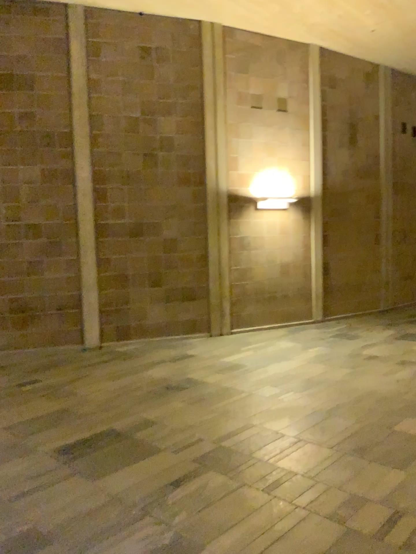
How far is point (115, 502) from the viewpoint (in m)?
2.61

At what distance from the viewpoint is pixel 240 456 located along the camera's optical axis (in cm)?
312

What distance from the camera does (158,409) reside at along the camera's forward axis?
13.3 ft

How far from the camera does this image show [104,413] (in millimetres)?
3979

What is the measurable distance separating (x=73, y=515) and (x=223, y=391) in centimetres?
215

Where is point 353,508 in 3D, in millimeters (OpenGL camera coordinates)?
(784, -1277, -2482)

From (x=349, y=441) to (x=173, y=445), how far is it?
125cm

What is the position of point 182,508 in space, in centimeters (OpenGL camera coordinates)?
(-14, -130, -253)

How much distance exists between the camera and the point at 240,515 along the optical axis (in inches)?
96.7

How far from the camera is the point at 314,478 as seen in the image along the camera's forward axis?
2.80 metres

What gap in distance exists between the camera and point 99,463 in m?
3.08

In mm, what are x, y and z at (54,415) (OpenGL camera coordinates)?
(-1304, -1234, -3943)

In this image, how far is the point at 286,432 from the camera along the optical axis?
11.4ft

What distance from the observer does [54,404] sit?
4203mm
